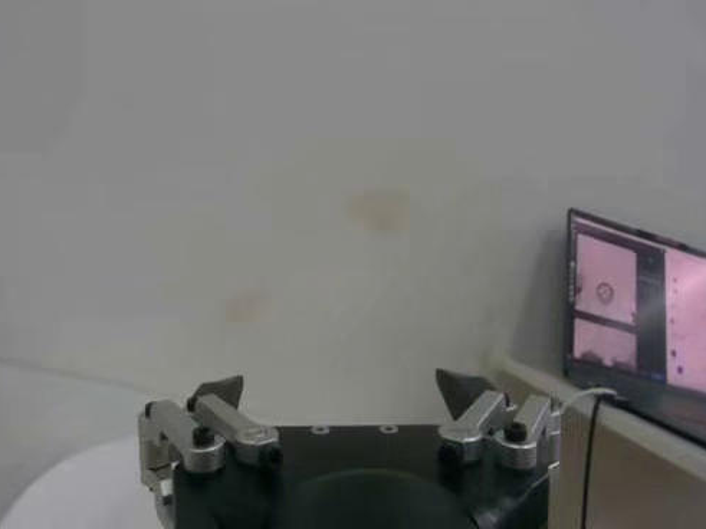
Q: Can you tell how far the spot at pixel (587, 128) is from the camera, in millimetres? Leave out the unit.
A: 786
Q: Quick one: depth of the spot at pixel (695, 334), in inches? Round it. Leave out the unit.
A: 31
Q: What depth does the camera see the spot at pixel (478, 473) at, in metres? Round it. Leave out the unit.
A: 0.15
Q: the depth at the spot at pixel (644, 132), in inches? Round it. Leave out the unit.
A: 32
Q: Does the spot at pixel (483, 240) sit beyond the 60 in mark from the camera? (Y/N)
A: N
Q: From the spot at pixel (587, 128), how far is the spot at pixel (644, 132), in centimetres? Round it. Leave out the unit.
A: 12
